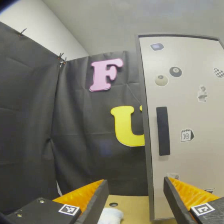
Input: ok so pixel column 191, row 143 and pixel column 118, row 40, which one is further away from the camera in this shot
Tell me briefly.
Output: Pixel column 118, row 40, by depth.
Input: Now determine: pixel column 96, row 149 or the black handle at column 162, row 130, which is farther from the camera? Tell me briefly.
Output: It's pixel column 96, row 149.
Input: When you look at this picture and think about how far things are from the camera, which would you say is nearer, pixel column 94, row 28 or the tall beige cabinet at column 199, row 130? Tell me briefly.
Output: That would be the tall beige cabinet at column 199, row 130.
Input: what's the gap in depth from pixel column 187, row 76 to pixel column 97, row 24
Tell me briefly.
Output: Pixel column 97, row 24 sits 1.353 m further back.
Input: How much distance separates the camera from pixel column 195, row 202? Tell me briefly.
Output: Somewhere near 0.062 m.
